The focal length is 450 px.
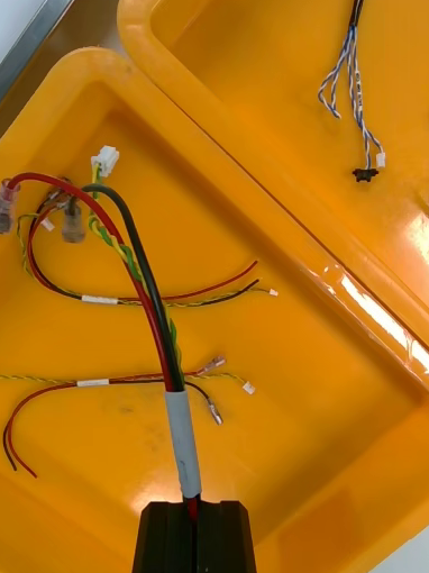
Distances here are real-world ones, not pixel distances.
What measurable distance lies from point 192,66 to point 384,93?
119 mm

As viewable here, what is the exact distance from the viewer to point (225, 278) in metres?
0.303

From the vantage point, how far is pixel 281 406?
33.1 centimetres

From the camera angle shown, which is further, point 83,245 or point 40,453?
point 40,453

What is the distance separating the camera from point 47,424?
0.324 metres

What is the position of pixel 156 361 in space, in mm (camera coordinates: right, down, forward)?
(-42, 54, 316)

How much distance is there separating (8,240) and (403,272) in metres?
0.267

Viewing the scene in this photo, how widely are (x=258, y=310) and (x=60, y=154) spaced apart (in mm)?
162

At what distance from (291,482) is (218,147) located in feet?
0.871

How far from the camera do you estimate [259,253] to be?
0.301 m

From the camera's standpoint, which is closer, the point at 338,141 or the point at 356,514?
the point at 338,141

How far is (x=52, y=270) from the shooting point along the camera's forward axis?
0.967ft

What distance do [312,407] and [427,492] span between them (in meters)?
0.090

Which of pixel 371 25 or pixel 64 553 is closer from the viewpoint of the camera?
pixel 371 25

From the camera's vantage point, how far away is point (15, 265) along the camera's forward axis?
29.2 cm

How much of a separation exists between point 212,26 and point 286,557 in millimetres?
373

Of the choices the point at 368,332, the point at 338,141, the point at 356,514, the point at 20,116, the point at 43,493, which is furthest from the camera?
the point at 43,493

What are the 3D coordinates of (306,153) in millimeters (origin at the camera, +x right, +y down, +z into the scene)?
(58, -84, 286)

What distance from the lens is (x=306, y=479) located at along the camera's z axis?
0.349 metres

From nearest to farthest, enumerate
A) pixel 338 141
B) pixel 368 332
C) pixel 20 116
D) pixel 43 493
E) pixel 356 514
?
pixel 20 116
pixel 368 332
pixel 338 141
pixel 356 514
pixel 43 493

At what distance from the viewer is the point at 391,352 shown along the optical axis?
25.4 centimetres

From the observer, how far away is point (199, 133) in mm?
218

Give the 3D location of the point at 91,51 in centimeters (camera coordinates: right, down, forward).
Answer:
(-5.7, -10.9, 20.5)
